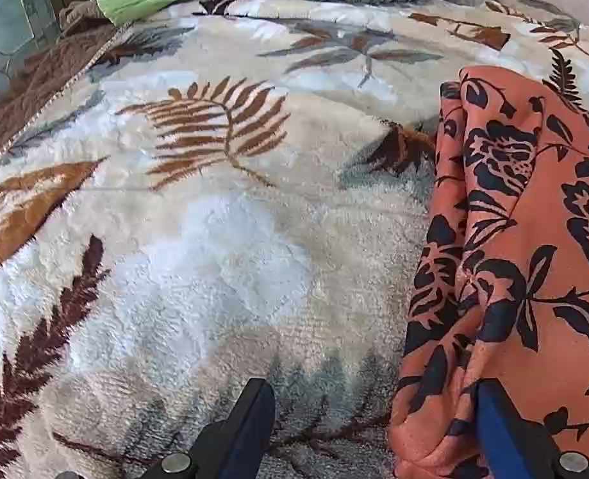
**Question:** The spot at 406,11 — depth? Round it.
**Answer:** ~41 centimetres

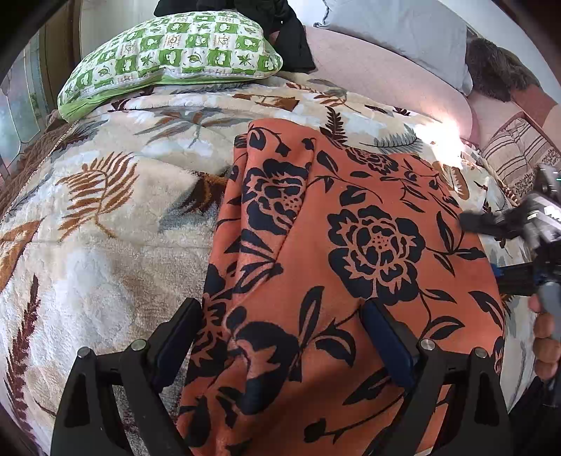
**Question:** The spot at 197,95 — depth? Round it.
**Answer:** ~27 centimetres

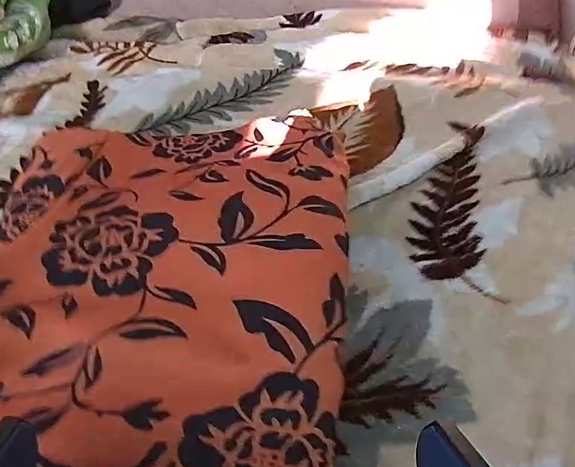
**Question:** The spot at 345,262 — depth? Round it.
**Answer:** ~25 centimetres

